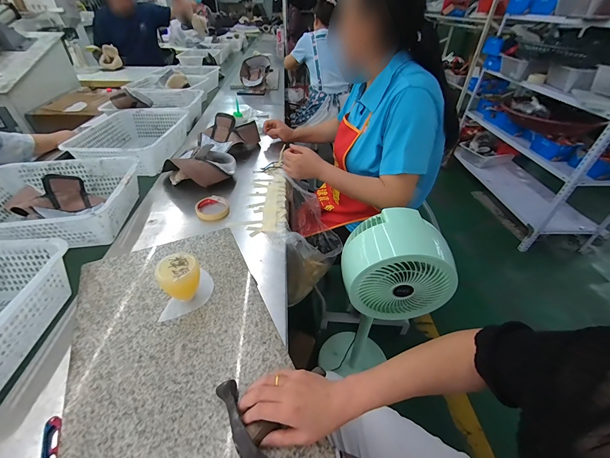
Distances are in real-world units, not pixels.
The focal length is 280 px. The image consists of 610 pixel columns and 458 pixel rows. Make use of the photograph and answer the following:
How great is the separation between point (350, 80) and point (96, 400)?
1.075 m

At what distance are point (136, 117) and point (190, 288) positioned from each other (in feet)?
3.418

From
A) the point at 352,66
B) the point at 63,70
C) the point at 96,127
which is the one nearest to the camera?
the point at 352,66

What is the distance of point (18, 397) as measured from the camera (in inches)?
16.79

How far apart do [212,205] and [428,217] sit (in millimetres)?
850

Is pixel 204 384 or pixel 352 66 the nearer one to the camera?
pixel 204 384

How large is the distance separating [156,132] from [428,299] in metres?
1.238

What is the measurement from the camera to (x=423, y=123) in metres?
0.688

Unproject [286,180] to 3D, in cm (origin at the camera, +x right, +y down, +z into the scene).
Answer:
(-6.1, -16.2, 92.3)

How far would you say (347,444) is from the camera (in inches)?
20.93

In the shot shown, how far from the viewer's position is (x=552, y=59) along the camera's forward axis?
163.8 cm

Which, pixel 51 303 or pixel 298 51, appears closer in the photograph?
pixel 51 303

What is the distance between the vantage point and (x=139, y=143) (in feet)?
3.940

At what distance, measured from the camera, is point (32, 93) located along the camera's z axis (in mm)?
1462

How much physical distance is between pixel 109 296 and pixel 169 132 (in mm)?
712

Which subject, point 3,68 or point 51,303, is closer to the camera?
point 51,303

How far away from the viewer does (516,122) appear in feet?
6.681

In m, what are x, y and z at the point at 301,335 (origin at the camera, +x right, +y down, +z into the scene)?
(-0.013, 0.403, 1.047)

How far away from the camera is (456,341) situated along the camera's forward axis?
0.371 meters

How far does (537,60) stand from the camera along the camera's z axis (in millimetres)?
1711

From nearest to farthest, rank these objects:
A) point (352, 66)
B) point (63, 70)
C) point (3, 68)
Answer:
point (352, 66)
point (3, 68)
point (63, 70)

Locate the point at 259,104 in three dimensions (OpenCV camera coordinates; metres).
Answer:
(-0.280, -0.758, 1.686)

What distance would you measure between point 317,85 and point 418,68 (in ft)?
4.184
